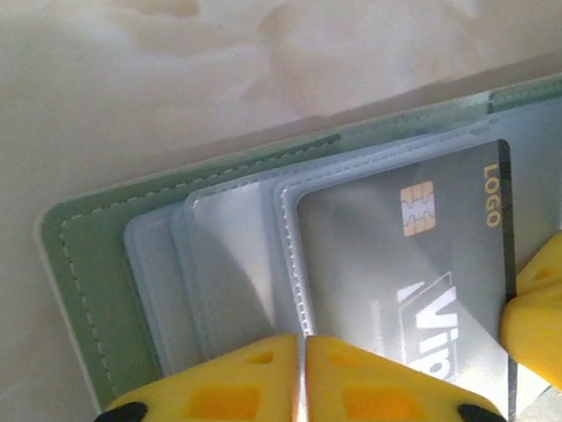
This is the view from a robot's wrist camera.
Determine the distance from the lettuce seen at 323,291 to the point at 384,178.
not in this picture
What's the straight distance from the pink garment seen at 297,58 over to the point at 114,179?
not in the image
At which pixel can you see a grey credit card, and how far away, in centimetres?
432,258, 10.4cm
